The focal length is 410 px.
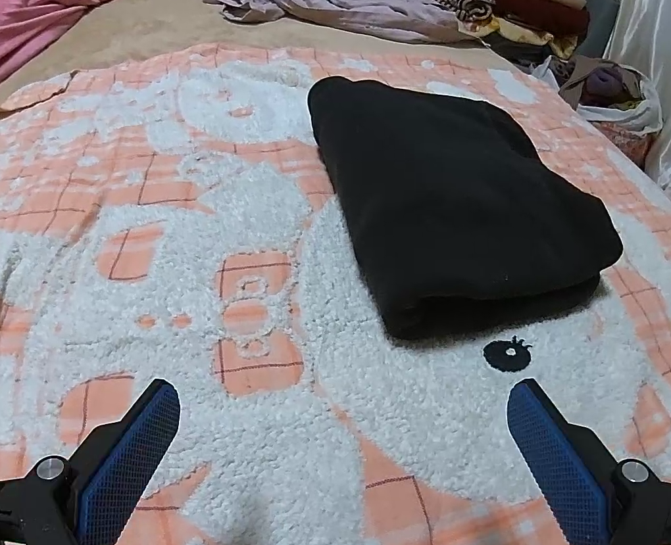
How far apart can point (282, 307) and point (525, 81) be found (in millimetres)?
686

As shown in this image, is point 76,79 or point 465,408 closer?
point 465,408

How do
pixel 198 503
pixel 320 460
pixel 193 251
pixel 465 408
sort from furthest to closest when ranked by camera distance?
1. pixel 193 251
2. pixel 465 408
3. pixel 320 460
4. pixel 198 503

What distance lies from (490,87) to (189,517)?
691mm

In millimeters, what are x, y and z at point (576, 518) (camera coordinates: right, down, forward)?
(51, 52, 63)

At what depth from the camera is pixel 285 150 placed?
0.368 metres

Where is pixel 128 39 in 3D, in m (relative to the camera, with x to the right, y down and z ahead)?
(-0.410, -0.461, 0.630)

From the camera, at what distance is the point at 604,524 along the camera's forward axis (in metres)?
0.054

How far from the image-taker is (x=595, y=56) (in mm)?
1402

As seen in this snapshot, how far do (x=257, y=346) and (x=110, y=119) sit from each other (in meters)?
0.347

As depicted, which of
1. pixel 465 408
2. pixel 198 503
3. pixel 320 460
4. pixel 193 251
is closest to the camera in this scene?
pixel 198 503

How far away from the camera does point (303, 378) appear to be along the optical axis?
0.690 feet

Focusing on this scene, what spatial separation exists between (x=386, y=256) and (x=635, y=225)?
33.9 cm

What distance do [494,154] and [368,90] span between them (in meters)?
0.127

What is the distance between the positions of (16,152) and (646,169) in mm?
1814

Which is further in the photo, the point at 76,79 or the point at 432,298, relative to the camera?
the point at 76,79

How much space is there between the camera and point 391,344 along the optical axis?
233 millimetres

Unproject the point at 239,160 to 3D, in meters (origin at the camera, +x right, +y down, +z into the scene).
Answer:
(-0.087, -0.101, 0.349)

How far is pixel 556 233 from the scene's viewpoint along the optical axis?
249mm

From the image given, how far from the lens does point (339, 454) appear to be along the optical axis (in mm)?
181

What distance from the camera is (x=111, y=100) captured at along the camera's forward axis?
1.389 ft

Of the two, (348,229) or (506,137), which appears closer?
(348,229)

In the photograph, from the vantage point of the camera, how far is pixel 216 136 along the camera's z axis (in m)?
0.375
